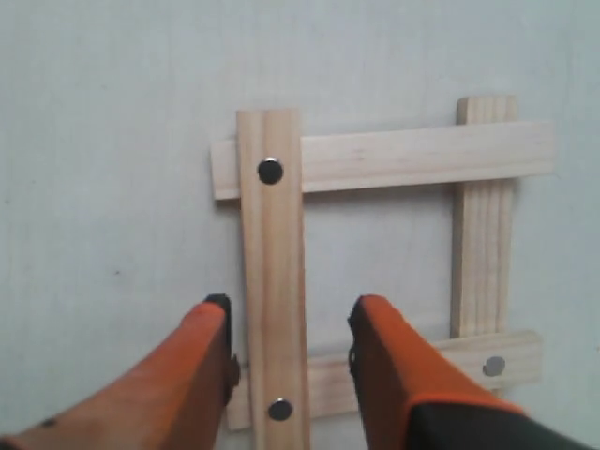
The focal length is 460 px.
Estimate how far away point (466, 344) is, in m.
0.163
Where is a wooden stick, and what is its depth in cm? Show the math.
Pixel: (267, 133)
Edges: (245, 281), (302, 279)
Span in the image = √((302 − 245)² + (281 − 279)²) = 57 px
Real span ≈ 1.6 cm
Distance = focal length × real span ÷ span in the image = 460 × 1.6 ÷ 57 = 12.9 cm
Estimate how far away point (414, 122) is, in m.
0.155
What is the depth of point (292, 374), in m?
0.137
